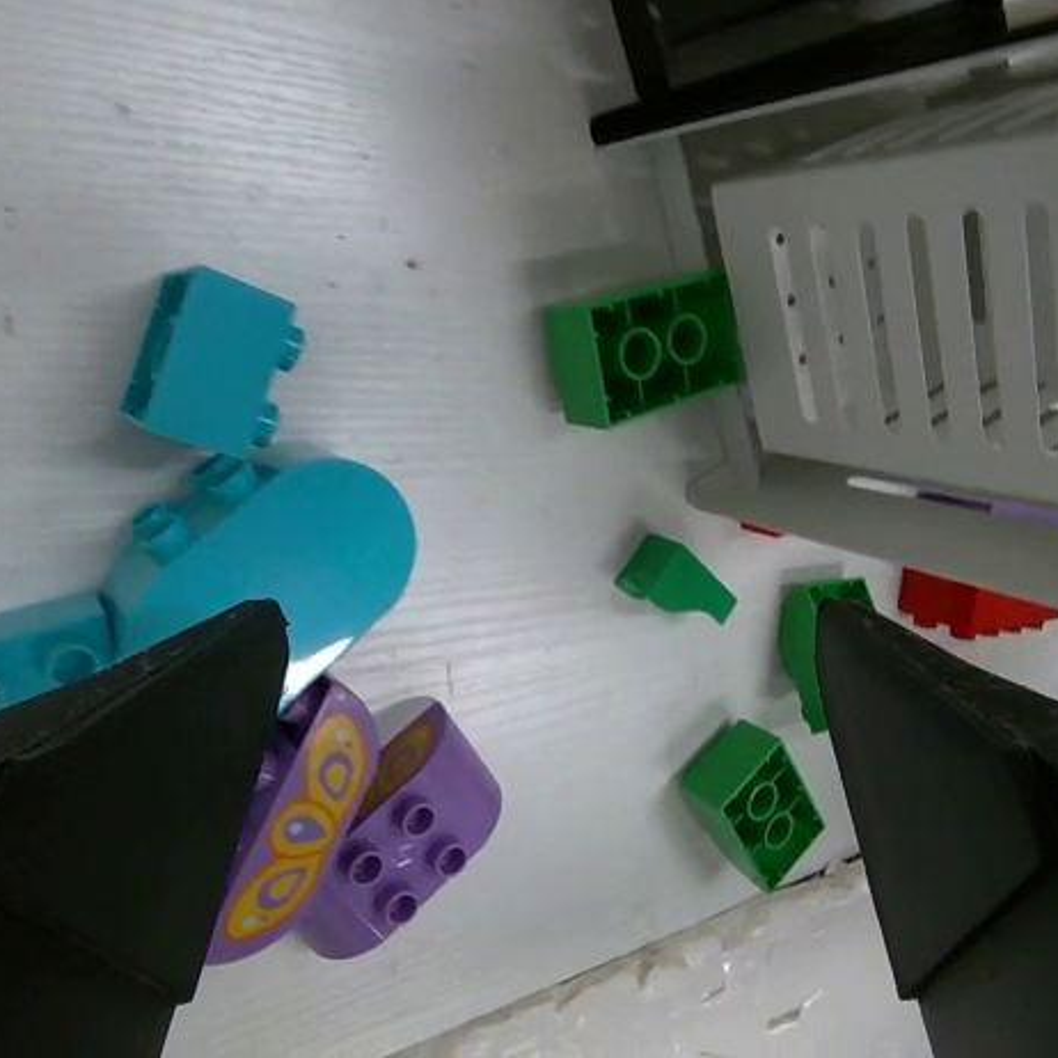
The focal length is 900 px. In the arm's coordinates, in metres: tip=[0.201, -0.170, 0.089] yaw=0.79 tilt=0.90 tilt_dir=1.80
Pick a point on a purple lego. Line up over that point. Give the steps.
Purple lego: at (431, 807)
Where the gripper would land: (414, 562)
Error right in the picture ~ 0.007 m
Error up in the picture ~ -0.064 m
Picture right, in the arm's axes = (cos(yaw), sin(yaw)) = (cos(0.79), sin(0.79)) = (0.704, 0.710)
Picture up, in the arm's axes = (-sin(yaw), cos(yaw)) = (-0.710, 0.704)
Move = error right * picture right + error up * picture up = 0.007 * (0.704, 0.710) + (-0.064) * (-0.710, 0.704) = (0.050, -0.040) m
Goal = tip + move = (0.201, -0.170) + (0.050, -0.040) = (0.251, -0.210) m
Distance to move = sqrt(0.050**2 + (-0.040)**2) = 0.064 m
Lined up already (within 0.02 m)? 0.064 >= 0.02, so no
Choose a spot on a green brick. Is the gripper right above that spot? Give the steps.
Green brick: at (646, 349)
Where the gripper would land: (414, 562)
Error right in the picture ~ 0.072 m
Error up in the picture ~ 0.046 m
Picture right, in the arm's axes = (cos(yaw), sin(yaw)) = (cos(0.79), sin(0.79)) = (0.704, 0.710)
Picture up, in the arm's axes = (-sin(yaw), cos(yaw)) = (-0.710, 0.704)
Move = error right * picture right + error up * picture up = 0.072 * (0.704, 0.710) + 0.046 * (-0.710, 0.704) = (0.018, 0.084) m
Goal = tip + move = (0.201, -0.170) + (0.018, 0.084) = (0.219, -0.086) m
Distance to move = sqrt(0.018**2 + 0.084**2) = 0.086 m
Lined up (within 0.02 m)? 0.086 >= 0.02, so no
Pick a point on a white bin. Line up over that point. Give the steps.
White bin: at (1022, 291)
Where the gripper would land: (414, 562)
Error right in the picture ~ 0.094 m
Error up in the picture ~ 0.055 m
Picture right, in the arm's axes = (cos(yaw), sin(yaw)) = (cos(0.79), sin(0.79)) = (0.704, 0.710)
Picture up, in the arm's axes = (-sin(yaw), cos(yaw)) = (-0.710, 0.704)
Move = error right * picture right + error up * picture up = 0.094 * (0.704, 0.710) + 0.055 * (-0.710, 0.704) = (0.027, 0.105) m
Goal = tip + move = (0.201, -0.170) + (0.027, 0.105) = (0.228, -0.065) m
Distance to move = sqrt(0.027**2 + 0.105**2) = 0.108 m
Lined up already (within 0.02 m)? 0.108 >= 0.02, so no
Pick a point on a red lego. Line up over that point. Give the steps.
Red lego: at (935, 601)
Where the gripper would land: (414, 562)
Error right in the picture ~ 0.219 m
Error up in the picture ~ -0.046 m
Picture right, in the arm's axes = (cos(yaw), sin(yaw)) = (cos(0.79), sin(0.79)) = (0.704, 0.710)
Picture up, in the arm's axes = (-sin(yaw), cos(yaw)) = (-0.710, 0.704)
Move = error right * picture right + error up * picture up = 0.219 * (0.704, 0.710) + (-0.046) * (-0.710, 0.704) = (0.187, 0.123) m
Goal = tip + move = (0.201, -0.170) + (0.187, 0.123) = (0.388, -0.047) m
Distance to move = sqrt(0.187**2 + 0.123**2) = 0.224 m
Lined up already (within 0.02 m)? 0.224 >= 0.02, so no
